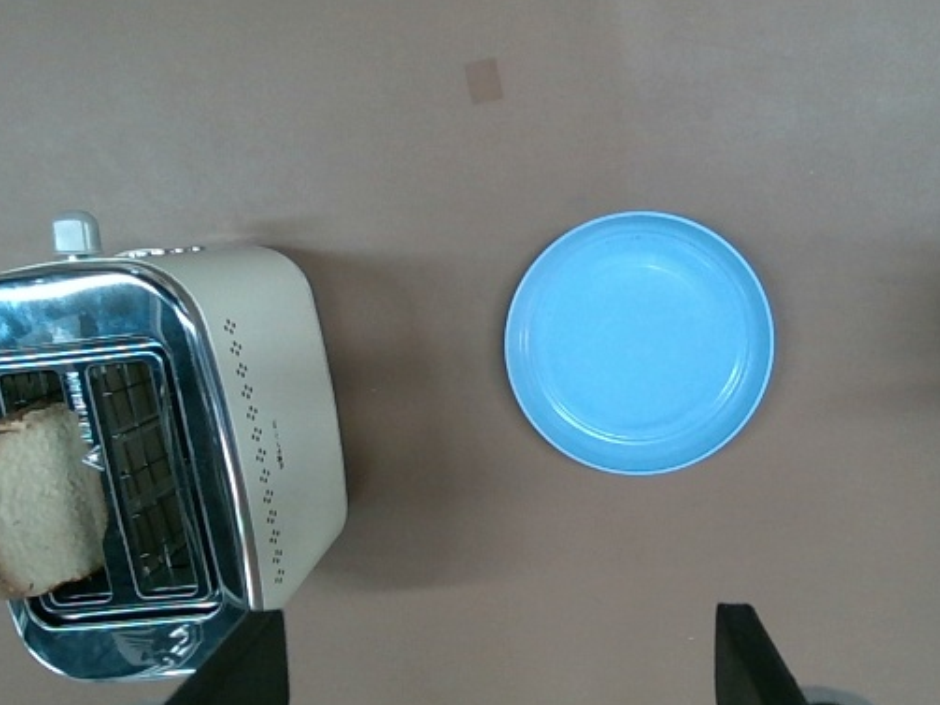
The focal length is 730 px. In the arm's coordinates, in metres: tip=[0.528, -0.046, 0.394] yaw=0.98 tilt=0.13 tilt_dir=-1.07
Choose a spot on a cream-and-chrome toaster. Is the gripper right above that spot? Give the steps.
Cream-and-chrome toaster: pixel (182, 352)
Spot straight below the gripper: (568, 324)
Offset right in the image ≈ -0.201 m
Offset up in the image ≈ 0.017 m (as if seen from straight overhead; perspective puts the point's pixel below the landing spot)
Image right, in the arm's axes = (cos(yaw), sin(yaw)) = (cos(0.98), sin(0.98)) = (0.557, 0.830)
Image up, in the arm's axes = (-sin(yaw), cos(yaw)) = (-0.830, 0.557)
Move = offset right × image right + offset up × image up = -0.201 × (0.557, 0.830) + 0.017 × (-0.830, 0.557) = (-0.126, -0.157) m
New position = tip + move = (0.528, -0.046) + (-0.126, -0.157) = (0.402, -0.203) m
Length of the move = √((-0.126)² + (-0.157)²) = 0.201 m
Lined up (within 0.02 m)? 0.201 ≥ 0.02, so no
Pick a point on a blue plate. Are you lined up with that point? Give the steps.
Blue plate: pixel (640, 337)
Spot straight below the gripper: (568, 324)
Offset right in the image ≈ 0.054 m
Offset up in the image ≈ -0.011 m
Image right, in the arm's axes = (cos(yaw), sin(yaw)) = (cos(0.98), sin(0.98)) = (0.557, 0.830)
Image up, in the arm's axes = (-sin(yaw), cos(yaw)) = (-0.830, 0.557)
Move = offset right × image right + offset up × image up = 0.054 × (0.557, 0.830) + (-0.011) × (-0.830, 0.557) = (0.039, 0.039) m
New position = tip + move = (0.528, -0.046) + (0.039, 0.039) = (0.567, -0.007) m
Length of the move = √(0.039² + 0.039²) = 0.055 m
Lined up (within 0.02 m)? 0.055 ≥ 0.02, so no
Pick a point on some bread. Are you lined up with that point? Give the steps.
Bread: pixel (28, 517)
Spot straight below the gripper: (568, 324)
Offset right in the image ≈ -0.285 m
Offset up in the image ≈ -0.068 m
Image right, in the arm's axes = (cos(yaw), sin(yaw)) = (cos(0.98), sin(0.98)) = (0.557, 0.830)
Image up, in the arm's axes = (-sin(yaw), cos(yaw)) = (-0.830, 0.557)
Move = offset right × image right + offset up × image up = -0.285 × (0.557, 0.830) + (-0.068) × (-0.830, 0.557) = (-0.102, -0.274) m
New position = tip + move = (0.528, -0.046) + (-0.102, -0.274) = (0.426, -0.320) m
Length of the move = √((-0.102)² + (-0.274)²) = 0.292 m
Lined up (within 0.02 m)? 0.292 ≥ 0.02, so no
